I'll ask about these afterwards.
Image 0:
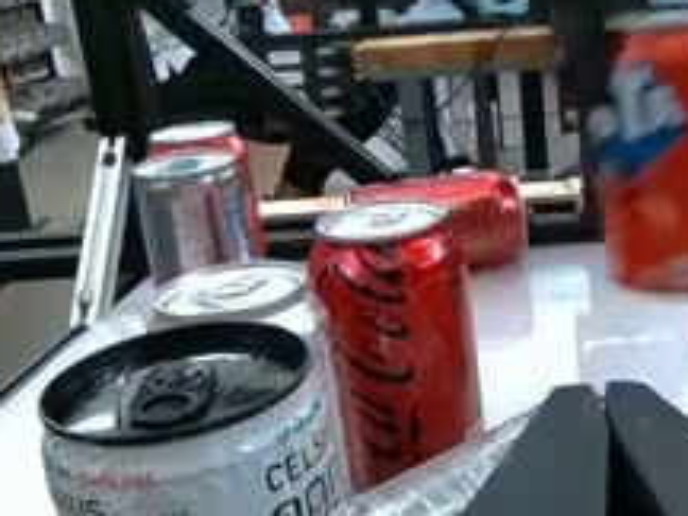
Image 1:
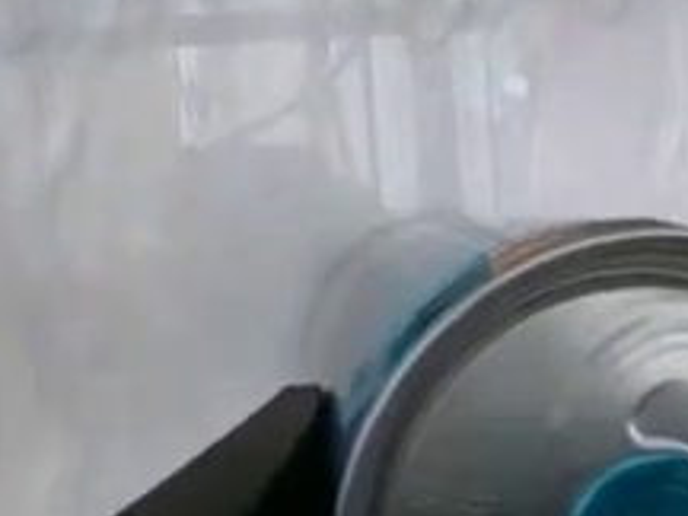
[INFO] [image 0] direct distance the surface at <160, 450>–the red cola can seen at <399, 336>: 17.5 cm
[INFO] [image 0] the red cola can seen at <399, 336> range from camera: 40.5 cm
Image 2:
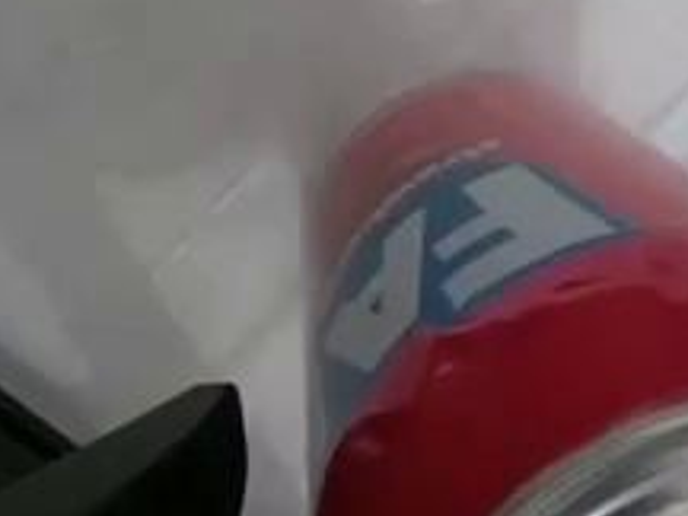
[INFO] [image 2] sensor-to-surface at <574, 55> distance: 18.2 cm
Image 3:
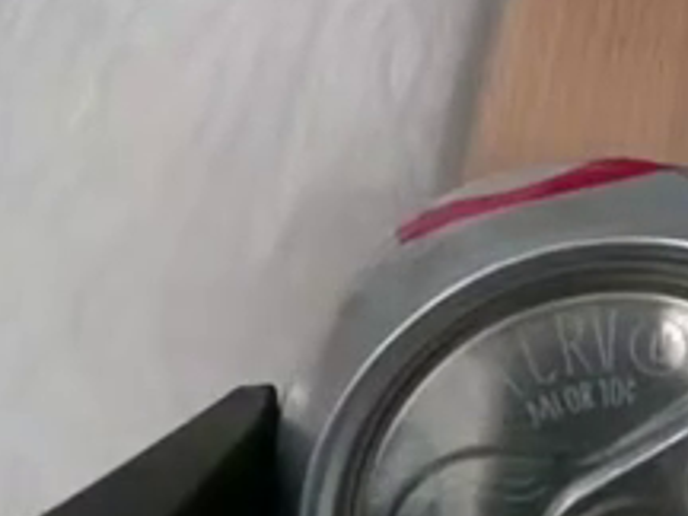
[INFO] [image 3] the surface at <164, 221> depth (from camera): 24.7 cm
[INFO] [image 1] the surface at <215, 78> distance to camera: 21.2 cm
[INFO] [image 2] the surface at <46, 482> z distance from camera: 8.3 cm
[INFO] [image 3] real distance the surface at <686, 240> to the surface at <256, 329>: 17.3 cm
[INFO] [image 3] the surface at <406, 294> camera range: 9.0 cm
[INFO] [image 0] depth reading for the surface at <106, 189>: 78.7 cm
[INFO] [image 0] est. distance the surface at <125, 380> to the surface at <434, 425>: 17.8 cm
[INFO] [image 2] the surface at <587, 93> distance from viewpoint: 18.3 cm
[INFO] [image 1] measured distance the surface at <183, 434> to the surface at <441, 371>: 14.0 cm
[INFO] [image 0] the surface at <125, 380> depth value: 26.9 cm
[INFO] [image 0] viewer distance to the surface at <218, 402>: 25.7 cm
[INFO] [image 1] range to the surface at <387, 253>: 21.7 cm
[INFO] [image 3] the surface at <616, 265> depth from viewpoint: 8.4 cm
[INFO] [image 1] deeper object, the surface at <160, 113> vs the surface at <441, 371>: the surface at <160, 113>
